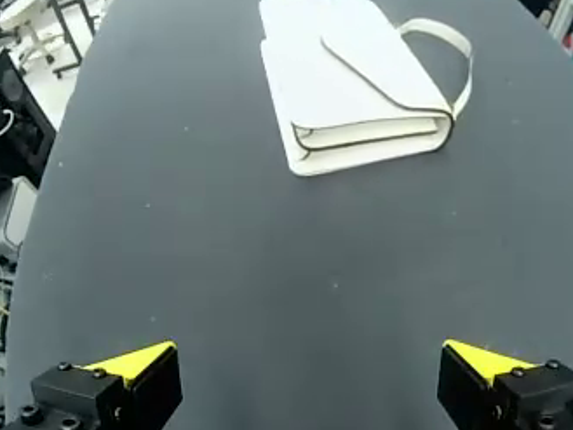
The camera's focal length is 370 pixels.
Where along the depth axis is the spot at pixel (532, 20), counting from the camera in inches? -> 17.3 inches
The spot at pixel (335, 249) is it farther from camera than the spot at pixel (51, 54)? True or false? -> false
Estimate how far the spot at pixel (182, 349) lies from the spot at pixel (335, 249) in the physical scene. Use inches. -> 5.0 inches
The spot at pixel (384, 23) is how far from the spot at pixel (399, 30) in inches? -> 3.4 inches
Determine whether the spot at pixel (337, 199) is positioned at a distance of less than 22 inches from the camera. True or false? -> true
